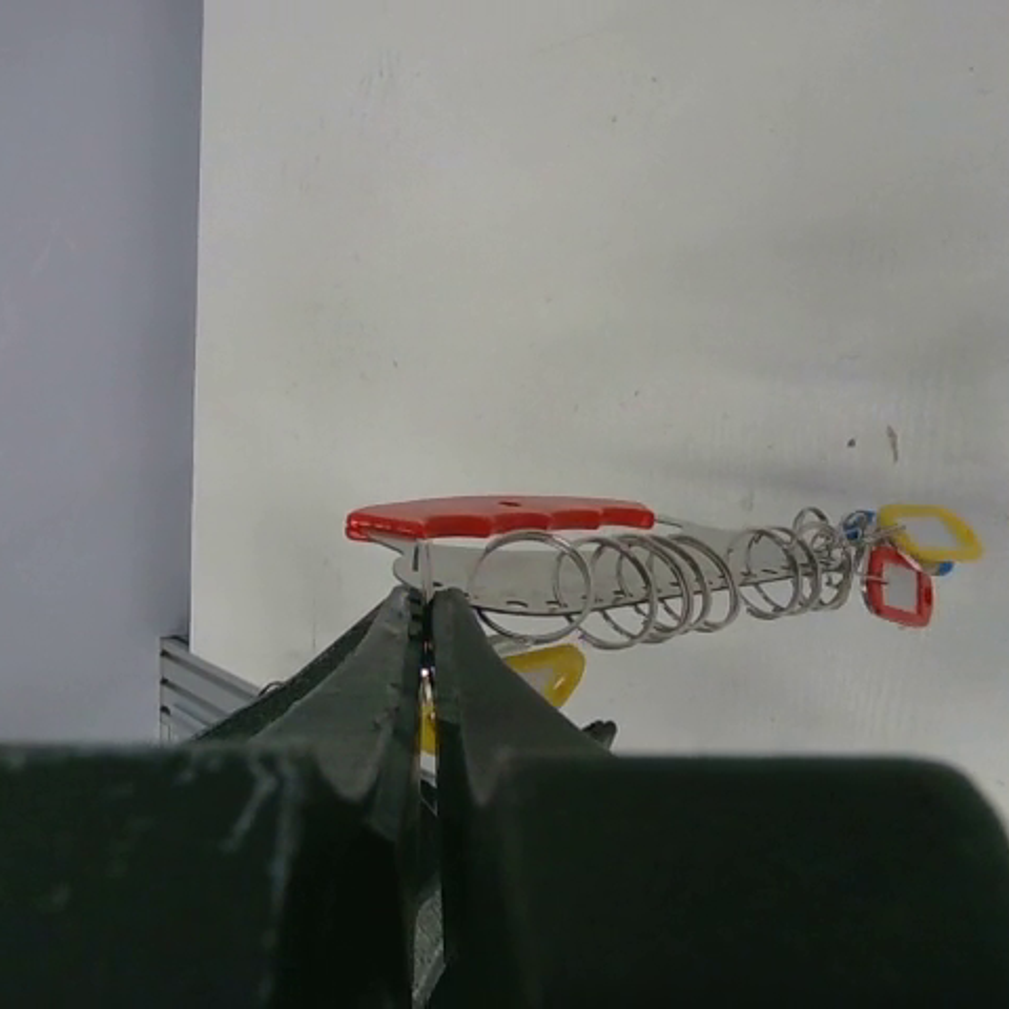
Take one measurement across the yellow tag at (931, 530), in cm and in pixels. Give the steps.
True size ≈ 2.3 cm
Edge pixels: (931, 505), (931, 562)
Apparent size = 562 - 505 = 57 px
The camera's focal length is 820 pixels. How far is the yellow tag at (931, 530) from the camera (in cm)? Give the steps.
Distance = focal length · true size / apparent size = 820 · 2.3 / 57 = 33.1 cm
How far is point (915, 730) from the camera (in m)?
0.33
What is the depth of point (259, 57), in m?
0.68
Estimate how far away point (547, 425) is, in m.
0.47
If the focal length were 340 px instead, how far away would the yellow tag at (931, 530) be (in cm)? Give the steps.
Distance = focal length · true size / apparent size = 340 · 2.3 / 57 = 13.7 cm
